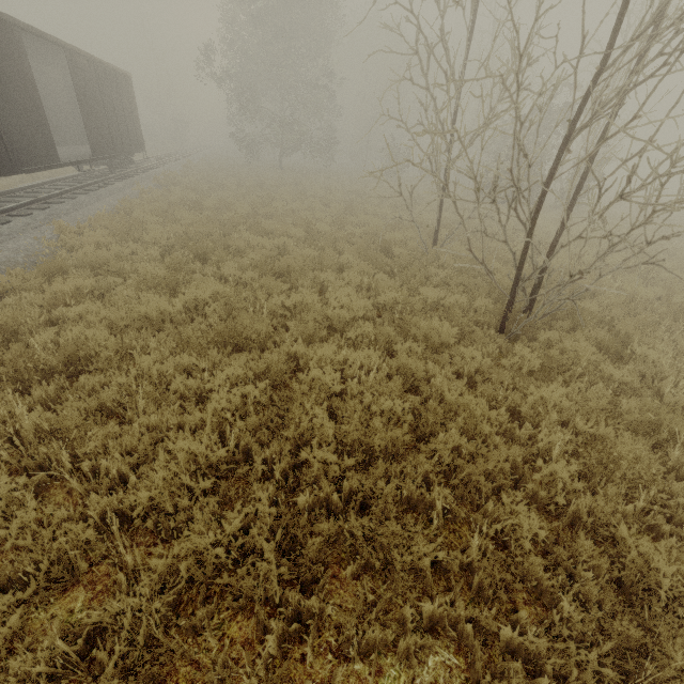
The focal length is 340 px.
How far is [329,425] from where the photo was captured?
3725 millimetres

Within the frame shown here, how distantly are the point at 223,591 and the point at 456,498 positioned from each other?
238 centimetres

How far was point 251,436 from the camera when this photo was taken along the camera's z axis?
3.98 meters

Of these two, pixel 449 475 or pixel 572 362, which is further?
pixel 572 362

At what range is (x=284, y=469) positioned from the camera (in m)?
3.67

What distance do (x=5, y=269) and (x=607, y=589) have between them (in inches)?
421

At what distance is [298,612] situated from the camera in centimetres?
258

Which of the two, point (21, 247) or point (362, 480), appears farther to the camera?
point (21, 247)

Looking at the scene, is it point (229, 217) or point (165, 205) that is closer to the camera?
point (229, 217)

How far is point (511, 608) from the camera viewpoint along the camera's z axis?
284 cm

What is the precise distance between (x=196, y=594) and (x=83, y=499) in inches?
53.0

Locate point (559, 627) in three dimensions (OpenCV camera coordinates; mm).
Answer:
(1553, 2041, 2441)

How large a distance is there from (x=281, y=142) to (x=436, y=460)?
3240 cm

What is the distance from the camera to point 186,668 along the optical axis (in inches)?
94.2

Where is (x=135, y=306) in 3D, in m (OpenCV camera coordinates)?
(-3.84, -0.66, 6.34)

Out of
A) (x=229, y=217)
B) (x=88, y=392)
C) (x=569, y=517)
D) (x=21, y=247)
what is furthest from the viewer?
(x=229, y=217)

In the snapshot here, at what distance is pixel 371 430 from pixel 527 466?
5.75 ft

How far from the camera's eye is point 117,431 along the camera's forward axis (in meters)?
3.70

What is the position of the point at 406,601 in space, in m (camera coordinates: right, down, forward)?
(0.54, 2.15, 2.83)

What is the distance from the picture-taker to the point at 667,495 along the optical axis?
12.1 ft

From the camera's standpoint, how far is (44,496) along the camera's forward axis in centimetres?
340

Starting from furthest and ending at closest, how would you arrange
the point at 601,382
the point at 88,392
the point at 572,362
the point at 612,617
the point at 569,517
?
the point at 572,362 > the point at 601,382 > the point at 88,392 > the point at 569,517 > the point at 612,617

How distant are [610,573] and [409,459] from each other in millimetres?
1889
